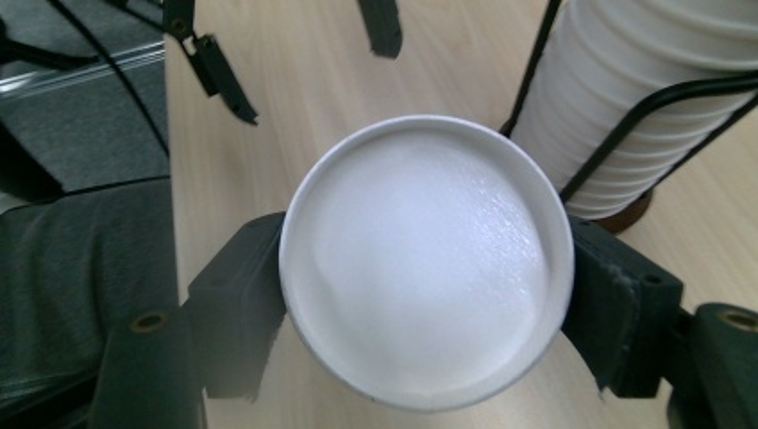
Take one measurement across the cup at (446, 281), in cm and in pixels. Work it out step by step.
Real span ≈ 6.1 cm
Edges: (323, 158), (530, 365)
Apparent span = √((530 - 323)² + (365 - 158)²) = 293 px
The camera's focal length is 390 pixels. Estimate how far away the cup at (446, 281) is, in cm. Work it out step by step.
Depth = focal length × real span / apparent span = 390 × 6.1 / 293 = 8.1 cm
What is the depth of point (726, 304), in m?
0.07
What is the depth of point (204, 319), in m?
0.07
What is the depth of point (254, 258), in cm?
7.9
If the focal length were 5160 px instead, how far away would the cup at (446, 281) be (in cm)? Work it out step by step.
Depth = focal length × real span / apparent span = 5160 × 6.1 / 293 = 107.4 cm
